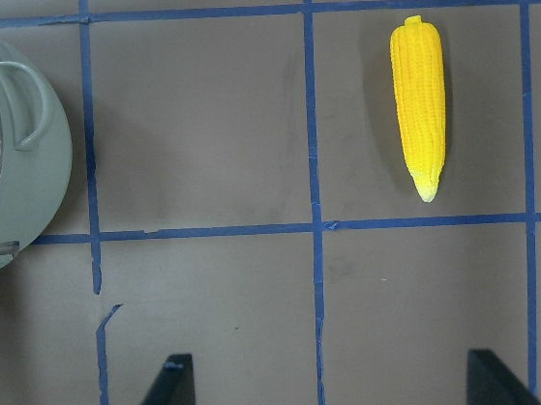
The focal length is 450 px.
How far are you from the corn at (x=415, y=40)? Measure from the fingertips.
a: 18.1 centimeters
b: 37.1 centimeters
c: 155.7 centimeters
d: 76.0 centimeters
b
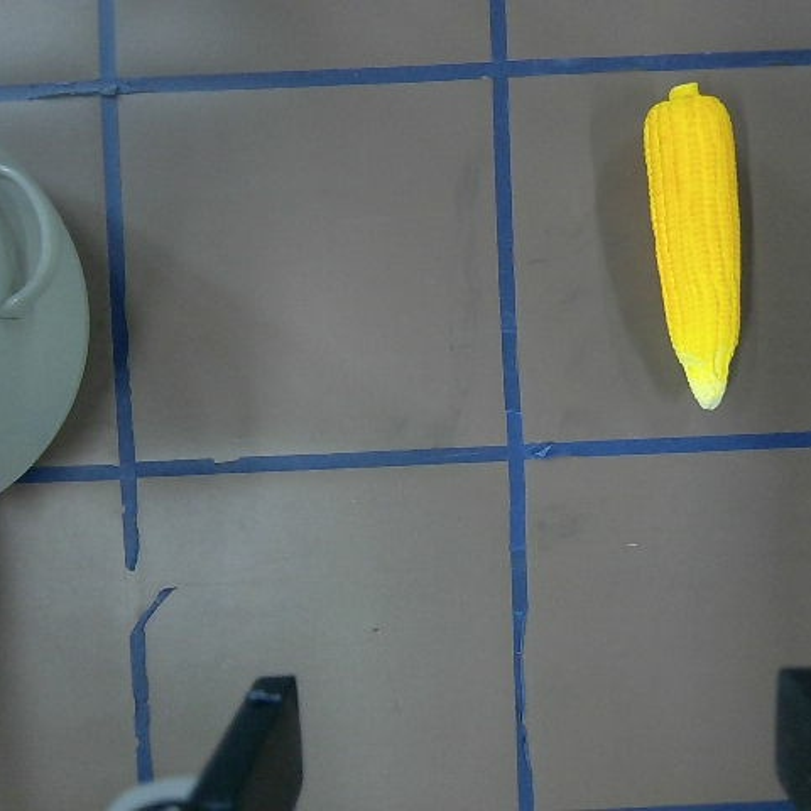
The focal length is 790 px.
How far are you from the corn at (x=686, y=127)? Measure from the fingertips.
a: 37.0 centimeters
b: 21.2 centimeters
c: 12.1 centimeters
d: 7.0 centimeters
a
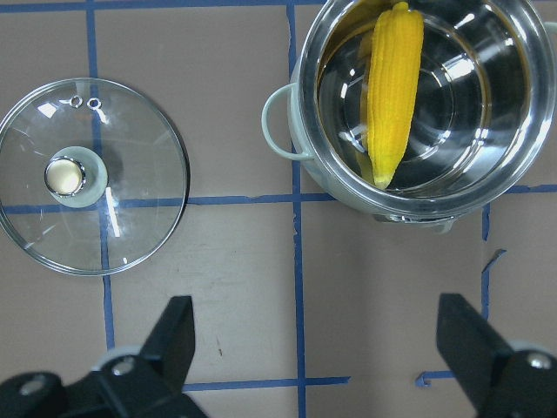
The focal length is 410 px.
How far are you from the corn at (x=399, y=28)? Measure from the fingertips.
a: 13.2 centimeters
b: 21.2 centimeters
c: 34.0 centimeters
c
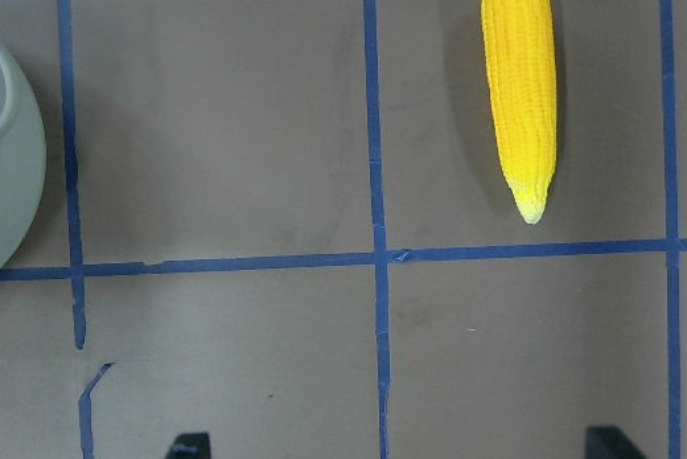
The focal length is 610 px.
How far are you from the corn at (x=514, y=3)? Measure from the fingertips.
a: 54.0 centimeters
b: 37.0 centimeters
b
